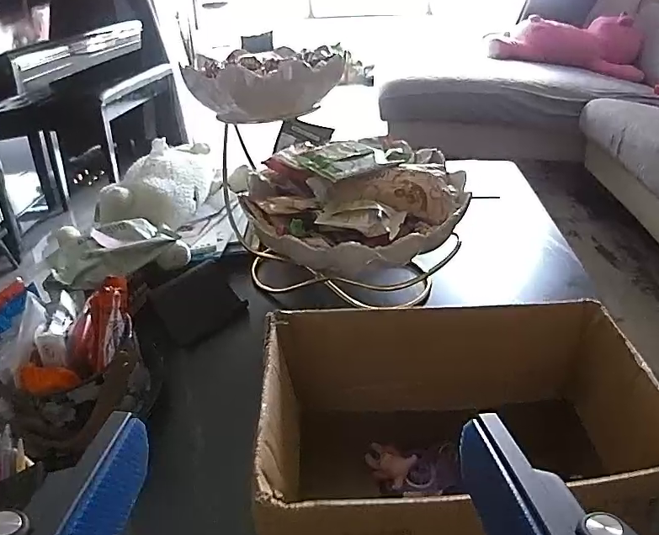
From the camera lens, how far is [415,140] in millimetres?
1862

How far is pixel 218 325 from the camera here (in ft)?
1.91

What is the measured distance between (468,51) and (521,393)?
7.225ft

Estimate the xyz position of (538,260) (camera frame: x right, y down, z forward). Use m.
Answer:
(0.287, -0.011, 0.674)

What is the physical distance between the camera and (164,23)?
2.40 metres

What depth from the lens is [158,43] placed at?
236.5 cm

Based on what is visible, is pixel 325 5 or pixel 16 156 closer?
pixel 16 156

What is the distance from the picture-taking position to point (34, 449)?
1.289ft

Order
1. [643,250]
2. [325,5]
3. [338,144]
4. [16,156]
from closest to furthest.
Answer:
[338,144] < [643,250] < [16,156] < [325,5]

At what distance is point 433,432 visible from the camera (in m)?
0.36

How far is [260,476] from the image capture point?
22.8 centimetres

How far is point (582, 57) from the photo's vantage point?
6.587 feet

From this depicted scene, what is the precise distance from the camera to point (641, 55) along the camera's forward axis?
1.97 m

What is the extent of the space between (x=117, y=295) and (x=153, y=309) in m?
0.12

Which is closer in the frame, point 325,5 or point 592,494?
point 592,494

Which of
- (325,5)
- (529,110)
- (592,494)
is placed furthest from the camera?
(325,5)

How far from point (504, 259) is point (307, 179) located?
0.29 meters

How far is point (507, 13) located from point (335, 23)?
1.34 metres

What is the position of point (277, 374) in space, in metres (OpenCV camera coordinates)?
(-0.030, 0.063, 0.299)

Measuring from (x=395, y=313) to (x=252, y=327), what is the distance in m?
0.28

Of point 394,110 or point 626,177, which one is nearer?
point 626,177

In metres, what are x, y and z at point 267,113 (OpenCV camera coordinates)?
(-0.066, -0.165, 0.540)

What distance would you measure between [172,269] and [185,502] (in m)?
0.32
